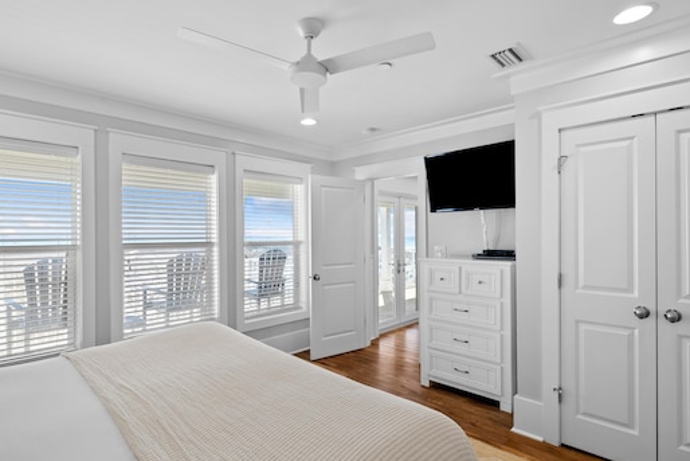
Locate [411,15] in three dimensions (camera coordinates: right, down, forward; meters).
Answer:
(0.33, -1.09, 1.98)

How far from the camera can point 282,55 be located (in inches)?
91.1

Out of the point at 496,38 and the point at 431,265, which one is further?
the point at 431,265

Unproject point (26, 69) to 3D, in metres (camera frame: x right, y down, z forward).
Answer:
(-2.13, -1.07, 2.42)

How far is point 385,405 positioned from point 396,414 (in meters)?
0.08

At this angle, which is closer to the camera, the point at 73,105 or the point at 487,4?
the point at 487,4

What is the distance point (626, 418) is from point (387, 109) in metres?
2.79

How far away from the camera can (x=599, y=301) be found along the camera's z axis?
2.45 m

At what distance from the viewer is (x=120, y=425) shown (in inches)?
50.1

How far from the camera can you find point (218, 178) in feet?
12.1

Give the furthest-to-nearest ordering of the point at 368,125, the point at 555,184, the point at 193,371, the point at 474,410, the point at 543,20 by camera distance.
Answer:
the point at 368,125 → the point at 474,410 → the point at 555,184 → the point at 543,20 → the point at 193,371

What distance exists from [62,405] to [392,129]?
3614mm

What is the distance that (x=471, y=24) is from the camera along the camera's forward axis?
2.09 metres

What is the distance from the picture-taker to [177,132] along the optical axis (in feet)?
11.3

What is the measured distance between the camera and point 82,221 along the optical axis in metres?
2.83

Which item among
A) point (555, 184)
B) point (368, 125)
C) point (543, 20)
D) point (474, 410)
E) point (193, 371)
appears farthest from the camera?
point (368, 125)

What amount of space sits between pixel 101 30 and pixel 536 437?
3.70 meters

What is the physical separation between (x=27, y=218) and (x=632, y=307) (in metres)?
4.02

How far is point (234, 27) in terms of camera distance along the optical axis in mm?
2010

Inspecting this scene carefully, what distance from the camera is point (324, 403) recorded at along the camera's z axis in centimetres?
141

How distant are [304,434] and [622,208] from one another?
89.5 inches

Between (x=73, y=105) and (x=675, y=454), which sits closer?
(x=675, y=454)

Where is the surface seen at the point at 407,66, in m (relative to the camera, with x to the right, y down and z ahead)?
(0.41, -1.09, 2.57)
